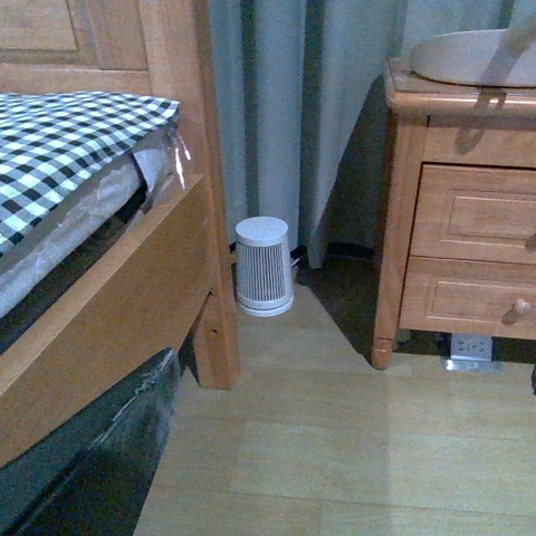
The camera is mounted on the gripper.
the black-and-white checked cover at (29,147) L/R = left
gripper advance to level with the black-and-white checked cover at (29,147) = 251 millimeters
